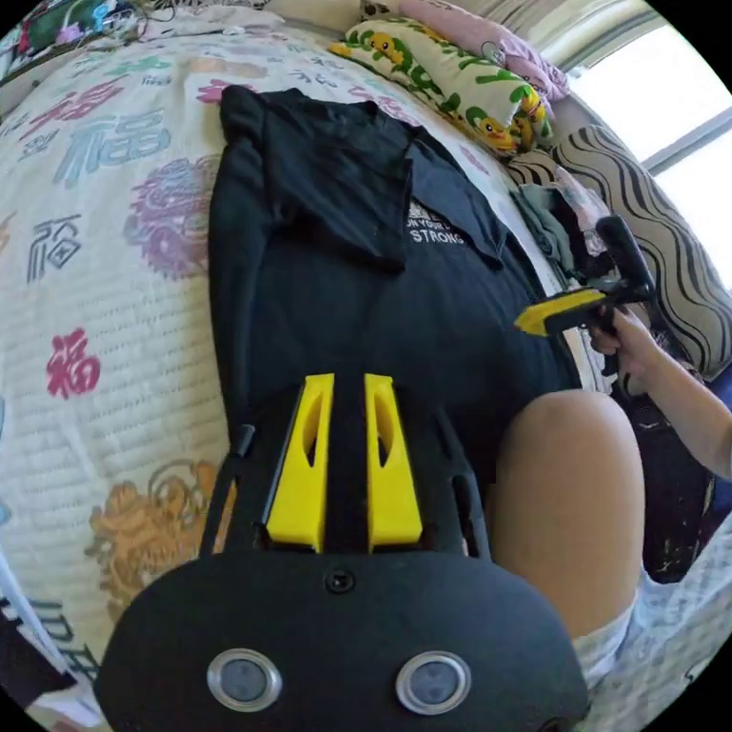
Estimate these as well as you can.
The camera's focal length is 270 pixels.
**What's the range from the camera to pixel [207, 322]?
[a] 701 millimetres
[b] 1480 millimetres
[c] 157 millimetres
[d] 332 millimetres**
[c] 157 millimetres

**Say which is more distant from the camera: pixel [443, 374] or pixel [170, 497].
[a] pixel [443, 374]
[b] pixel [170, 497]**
[a] pixel [443, 374]

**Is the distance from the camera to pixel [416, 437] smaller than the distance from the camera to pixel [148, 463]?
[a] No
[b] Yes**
[b] Yes

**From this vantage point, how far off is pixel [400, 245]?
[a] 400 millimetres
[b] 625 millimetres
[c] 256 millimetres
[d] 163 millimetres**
[c] 256 millimetres

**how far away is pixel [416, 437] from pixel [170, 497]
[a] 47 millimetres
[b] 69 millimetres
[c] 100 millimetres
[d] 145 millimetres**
[d] 145 millimetres

